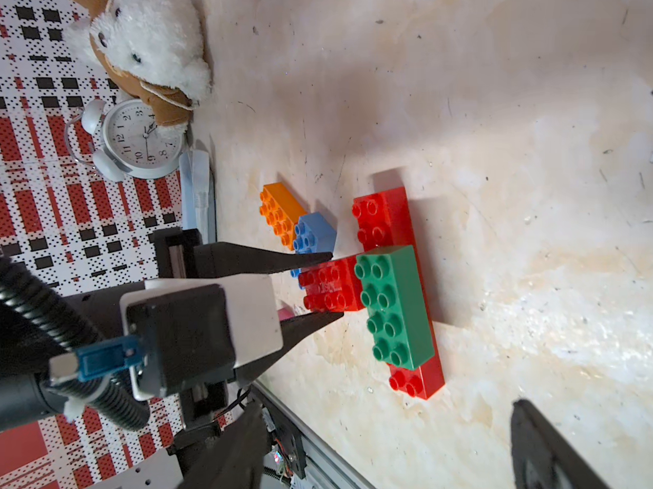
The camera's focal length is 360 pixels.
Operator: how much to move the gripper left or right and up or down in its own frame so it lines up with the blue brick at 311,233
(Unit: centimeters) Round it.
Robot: Left by 6 cm, down by 5 cm
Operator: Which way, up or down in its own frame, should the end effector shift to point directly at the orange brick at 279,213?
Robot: Down
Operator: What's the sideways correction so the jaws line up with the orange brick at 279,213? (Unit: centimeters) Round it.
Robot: Left by 10 cm
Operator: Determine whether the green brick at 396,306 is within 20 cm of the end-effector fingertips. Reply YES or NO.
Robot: YES
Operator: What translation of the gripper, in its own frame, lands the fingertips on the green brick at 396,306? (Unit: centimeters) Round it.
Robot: Right by 1 cm, down by 4 cm, forward by 10 cm
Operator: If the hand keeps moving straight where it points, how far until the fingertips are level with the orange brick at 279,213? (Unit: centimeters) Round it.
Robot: 24 cm
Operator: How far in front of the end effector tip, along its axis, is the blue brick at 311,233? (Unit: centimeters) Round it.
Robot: 20 cm
